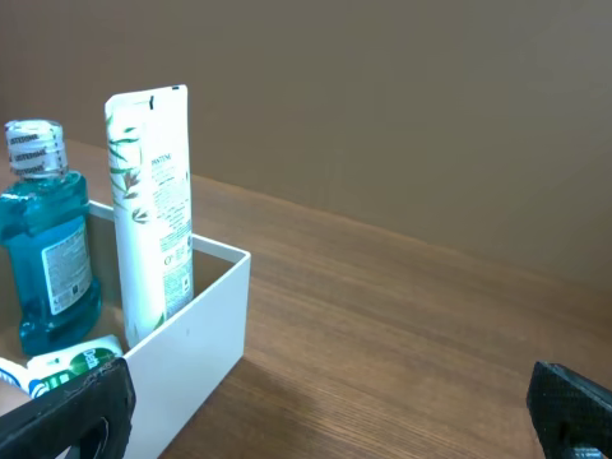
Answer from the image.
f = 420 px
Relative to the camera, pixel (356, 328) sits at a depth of 41.2 centimeters.
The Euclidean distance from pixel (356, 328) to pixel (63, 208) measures 27.0 centimeters.
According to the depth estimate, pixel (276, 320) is 40.8 centimeters from the camera.
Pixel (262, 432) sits 29.5 centimeters from the camera.
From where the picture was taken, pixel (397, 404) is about 33.0 centimeters away.
